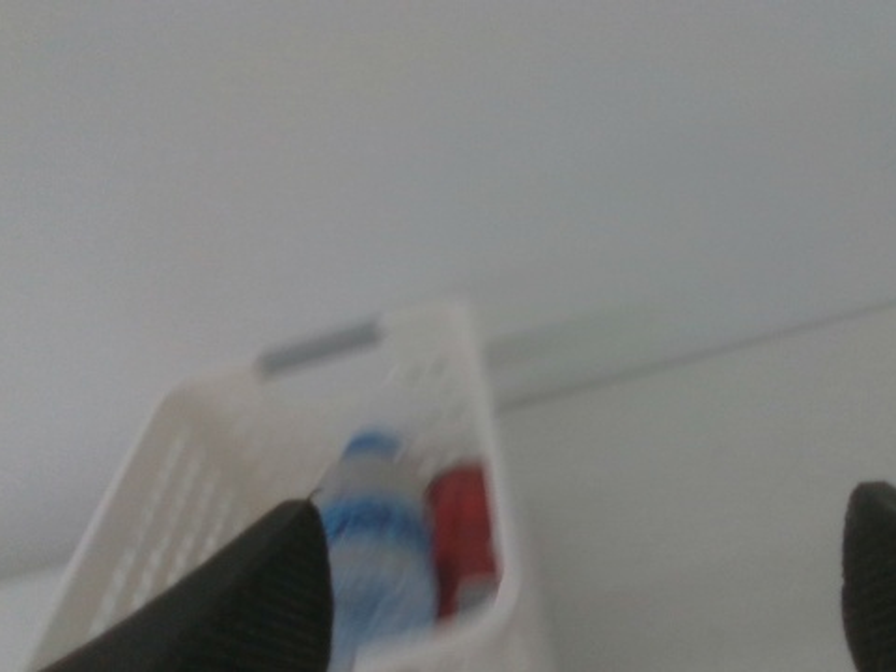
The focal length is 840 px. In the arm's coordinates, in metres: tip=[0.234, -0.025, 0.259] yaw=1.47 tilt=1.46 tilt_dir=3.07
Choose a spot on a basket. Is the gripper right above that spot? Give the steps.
Basket: at (251, 428)
Going straight down, the gripper lands: below the image
Gap right in the image ≈ -0.222 m
Gap up in the image ≈ 0.316 m
Image right, in the arm's axes = (cos(yaw), sin(yaw)) = (cos(1.47), sin(1.47)) = (0.101, 0.995)
Image up, in the arm's axes = (-sin(yaw), cos(yaw)) = (-0.995, 0.101)
Move = gap right * image right + gap up * image up = -0.222 * (0.101, 0.995) + 0.316 * (-0.995, 0.101) = (-0.337, -0.189) m
Target = tip + move = (0.234, -0.025) + (-0.337, -0.189) = (-0.103, -0.214) m
Distance to move = sqrt((-0.337)^2 + (-0.189)^2) = 0.386 m
Lined up (within 0.02 m)? 0.386 >= 0.02, so no
